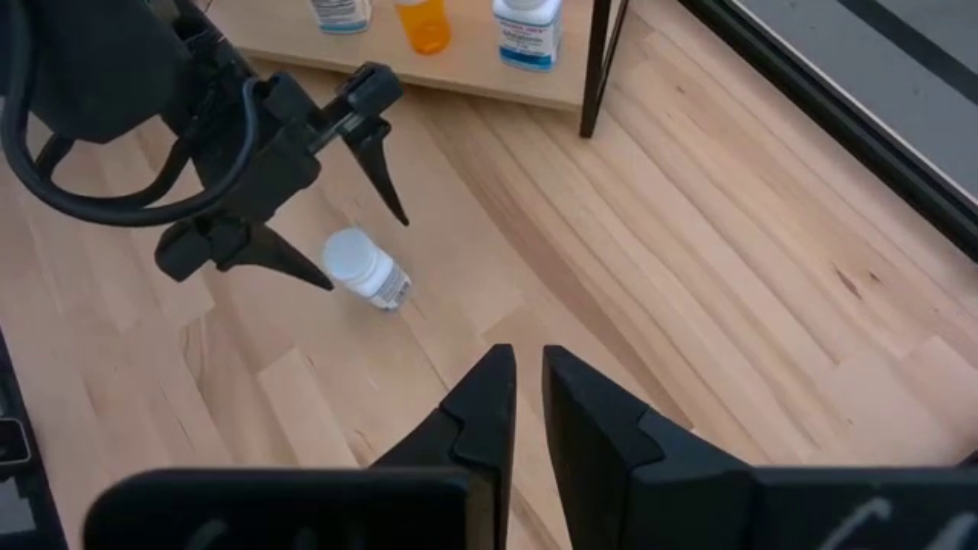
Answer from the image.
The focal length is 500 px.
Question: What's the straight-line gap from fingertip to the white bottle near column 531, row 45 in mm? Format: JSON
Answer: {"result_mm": 354}

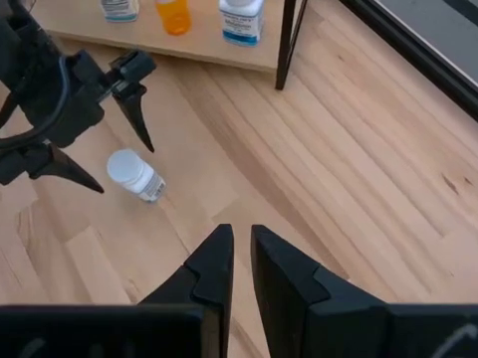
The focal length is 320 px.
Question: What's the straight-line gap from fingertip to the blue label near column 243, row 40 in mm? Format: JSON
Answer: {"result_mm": 368}

